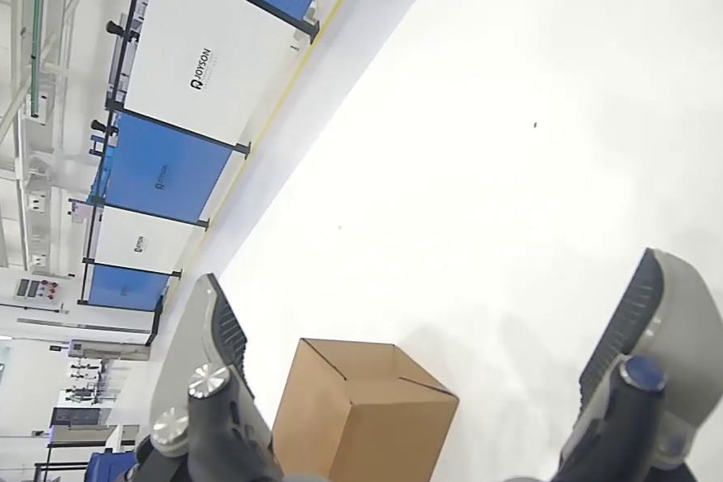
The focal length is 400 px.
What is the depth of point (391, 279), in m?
0.34
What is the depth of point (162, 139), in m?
3.72
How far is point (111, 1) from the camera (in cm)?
354.1
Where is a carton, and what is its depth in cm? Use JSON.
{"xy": [363, 418], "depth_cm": 21.7}
